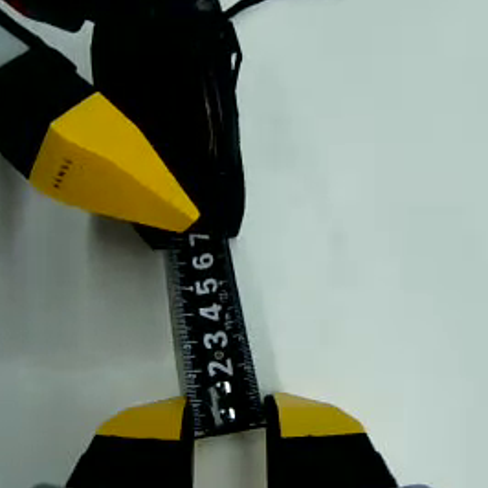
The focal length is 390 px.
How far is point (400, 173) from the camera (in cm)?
16.8
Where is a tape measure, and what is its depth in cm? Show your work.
Pixel: (217, 371)
Edges: (174, 341), (244, 326)
Size in pixels = sqrt((244 - 174)^2 + (341 - 326)^2) = 72 px
Actual size ≈ 2.3 cm
Depth = focal length * actual size / size in pixels = 390 * 2.3 / 72 = 12.5 cm
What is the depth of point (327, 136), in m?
0.180
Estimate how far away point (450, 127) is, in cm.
18.2
